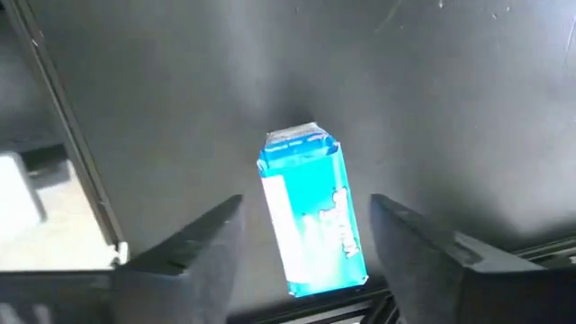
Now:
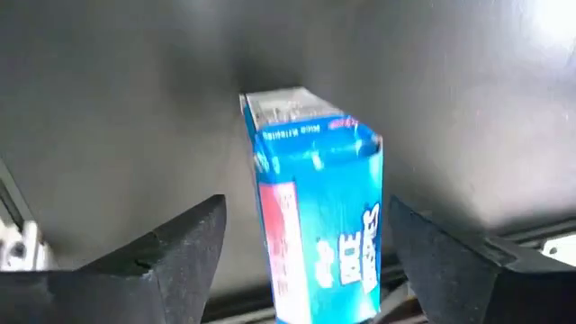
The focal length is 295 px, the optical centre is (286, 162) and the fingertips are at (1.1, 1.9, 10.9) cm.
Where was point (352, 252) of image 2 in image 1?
[330, 223]
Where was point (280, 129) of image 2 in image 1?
[277, 145]
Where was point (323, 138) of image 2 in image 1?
[302, 146]
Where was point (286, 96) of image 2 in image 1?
[296, 128]
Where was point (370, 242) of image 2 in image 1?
[343, 216]
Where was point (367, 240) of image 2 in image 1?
[340, 215]
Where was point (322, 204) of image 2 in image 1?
[302, 189]
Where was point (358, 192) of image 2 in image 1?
[327, 179]
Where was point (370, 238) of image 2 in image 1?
[342, 213]
